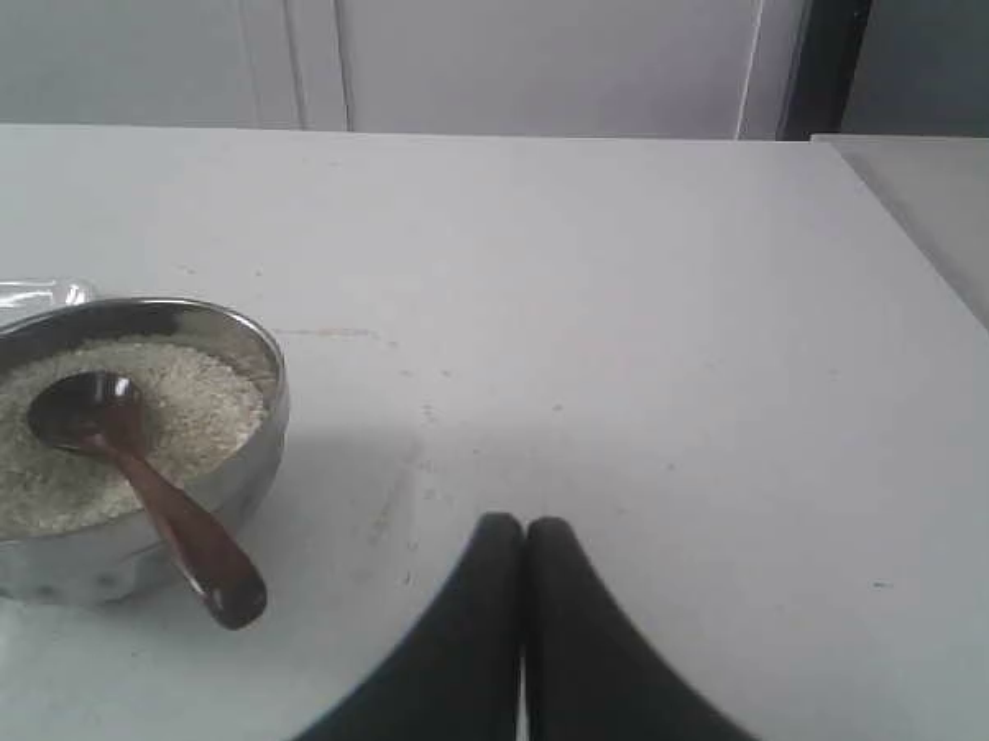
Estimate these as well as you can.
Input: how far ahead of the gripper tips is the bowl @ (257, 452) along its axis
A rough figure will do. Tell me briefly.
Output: 15 centimetres in the pointing direction.
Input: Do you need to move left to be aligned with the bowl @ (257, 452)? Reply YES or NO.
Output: YES
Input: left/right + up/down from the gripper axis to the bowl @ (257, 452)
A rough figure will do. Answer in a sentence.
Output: It's 9 centimetres left and 6 centimetres down in the gripper's frame.
